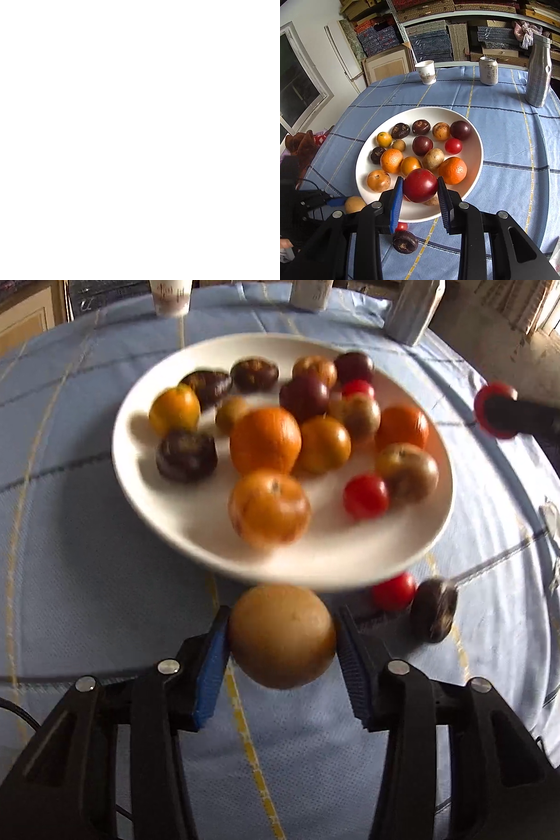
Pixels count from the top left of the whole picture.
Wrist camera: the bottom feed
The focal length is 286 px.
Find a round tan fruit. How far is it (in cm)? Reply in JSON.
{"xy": [282, 645], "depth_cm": 9.7}
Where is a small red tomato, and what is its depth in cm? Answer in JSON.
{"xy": [393, 592], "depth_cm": 15.7}
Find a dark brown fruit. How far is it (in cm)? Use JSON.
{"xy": [433, 615], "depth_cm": 14.5}
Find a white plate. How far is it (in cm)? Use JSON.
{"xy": [379, 557], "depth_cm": 16.3}
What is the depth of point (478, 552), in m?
0.206
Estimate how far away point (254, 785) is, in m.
0.117
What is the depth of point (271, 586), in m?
0.109
